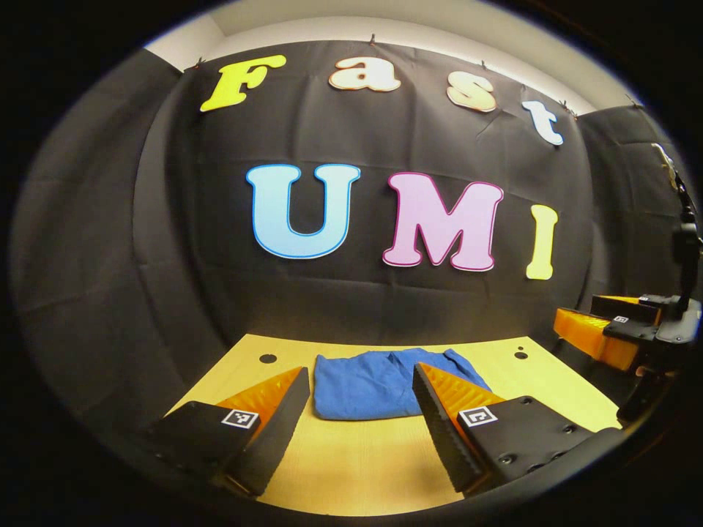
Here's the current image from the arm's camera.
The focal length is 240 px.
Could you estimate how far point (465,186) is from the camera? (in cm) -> Somewhere near 61.7 centimeters.
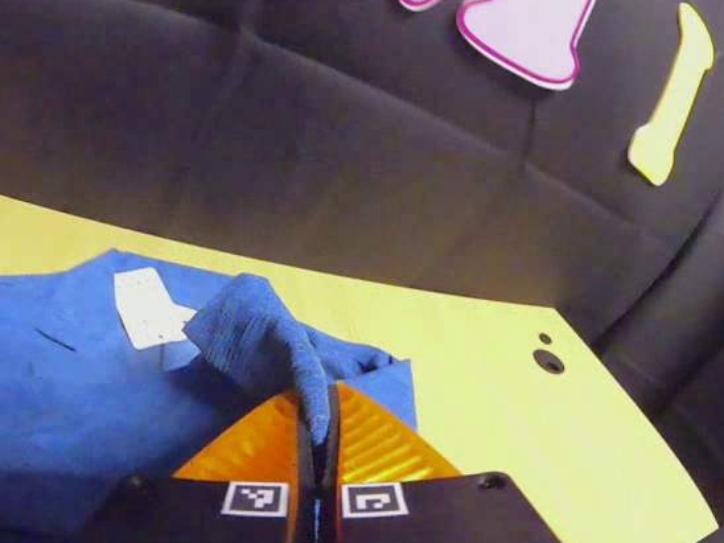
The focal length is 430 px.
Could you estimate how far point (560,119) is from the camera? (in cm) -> Somewhere near 39.6 centimeters.
